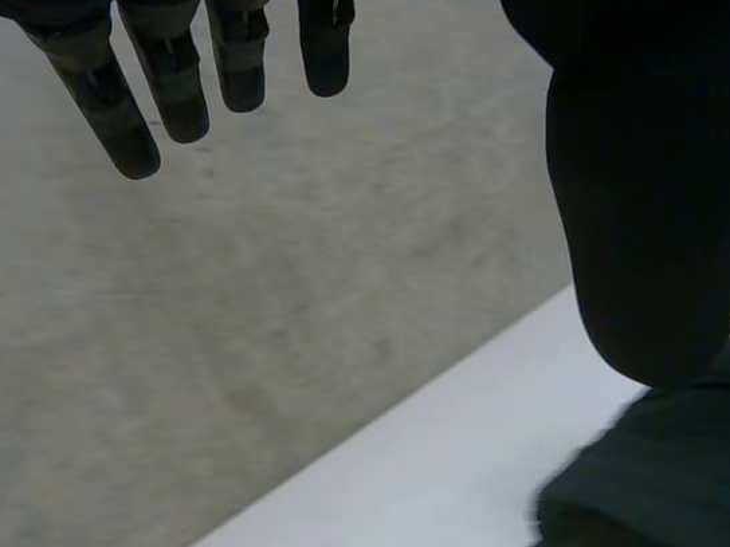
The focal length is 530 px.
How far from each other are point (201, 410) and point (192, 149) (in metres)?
0.29

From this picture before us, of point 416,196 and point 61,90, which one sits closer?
point 61,90

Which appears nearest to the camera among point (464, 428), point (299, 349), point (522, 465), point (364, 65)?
point (522, 465)

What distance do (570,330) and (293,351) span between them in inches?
13.10

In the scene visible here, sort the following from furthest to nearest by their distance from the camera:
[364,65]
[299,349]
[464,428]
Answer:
[364,65] → [299,349] → [464,428]

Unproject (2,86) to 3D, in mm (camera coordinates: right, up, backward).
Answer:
(-359, 186, -510)

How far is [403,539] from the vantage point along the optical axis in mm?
378

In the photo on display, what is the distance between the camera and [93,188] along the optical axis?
53.7 centimetres

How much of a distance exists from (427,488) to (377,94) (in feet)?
1.67

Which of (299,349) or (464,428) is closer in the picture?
(464,428)

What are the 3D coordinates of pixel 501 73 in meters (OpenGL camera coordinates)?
(0.209, 0.309, -0.831)

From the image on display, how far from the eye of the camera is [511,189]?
0.81m

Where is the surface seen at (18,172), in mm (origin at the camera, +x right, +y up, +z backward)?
(-342, 100, -506)

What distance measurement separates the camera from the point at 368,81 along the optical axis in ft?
2.34

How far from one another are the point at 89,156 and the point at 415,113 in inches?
16.65

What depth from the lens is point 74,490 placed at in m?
0.49

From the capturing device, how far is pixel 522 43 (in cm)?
86.3

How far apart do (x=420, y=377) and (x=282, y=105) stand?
38.7 cm

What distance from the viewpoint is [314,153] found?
66.2 centimetres

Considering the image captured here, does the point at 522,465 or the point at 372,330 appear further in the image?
the point at 372,330

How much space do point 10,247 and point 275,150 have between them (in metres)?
0.30

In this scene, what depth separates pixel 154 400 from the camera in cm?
53.7

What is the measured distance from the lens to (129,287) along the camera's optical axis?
0.54 m
